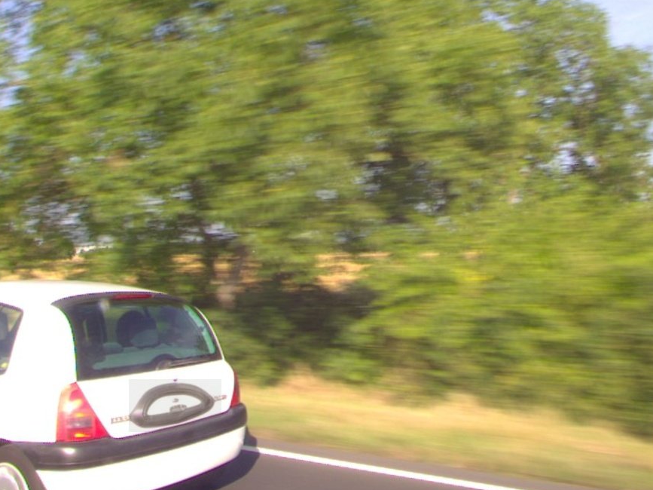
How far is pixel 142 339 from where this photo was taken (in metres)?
3.65

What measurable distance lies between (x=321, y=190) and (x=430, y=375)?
8.95ft

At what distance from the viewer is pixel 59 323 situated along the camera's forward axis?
14.0ft

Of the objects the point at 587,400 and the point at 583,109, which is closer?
the point at 587,400

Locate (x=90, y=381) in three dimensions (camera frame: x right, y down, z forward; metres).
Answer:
(-1.18, 0.65, 3.69)

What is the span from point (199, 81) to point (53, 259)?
29.0ft

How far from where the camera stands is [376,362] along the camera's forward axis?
12.0 metres

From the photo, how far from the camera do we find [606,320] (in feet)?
25.7

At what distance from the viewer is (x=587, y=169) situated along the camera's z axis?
1047 inches

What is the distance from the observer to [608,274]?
9179 millimetres

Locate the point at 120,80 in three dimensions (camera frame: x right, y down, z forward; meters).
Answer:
(-2.59, -1.97, 9.32)

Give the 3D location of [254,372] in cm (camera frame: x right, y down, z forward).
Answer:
(-39, 67, 401)

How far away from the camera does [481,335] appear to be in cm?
916

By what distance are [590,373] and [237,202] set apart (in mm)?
4383

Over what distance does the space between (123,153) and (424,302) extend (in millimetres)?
5006

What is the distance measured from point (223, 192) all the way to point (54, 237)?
6.22m

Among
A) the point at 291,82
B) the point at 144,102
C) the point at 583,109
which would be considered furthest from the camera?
the point at 583,109

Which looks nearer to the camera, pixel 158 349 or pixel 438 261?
pixel 158 349

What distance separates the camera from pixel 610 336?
831cm

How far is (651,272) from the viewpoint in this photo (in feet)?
29.5

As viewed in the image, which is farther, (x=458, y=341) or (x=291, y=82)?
(x=458, y=341)

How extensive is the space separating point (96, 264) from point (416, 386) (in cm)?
611

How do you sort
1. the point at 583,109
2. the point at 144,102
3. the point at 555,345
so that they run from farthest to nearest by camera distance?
the point at 583,109
the point at 144,102
the point at 555,345
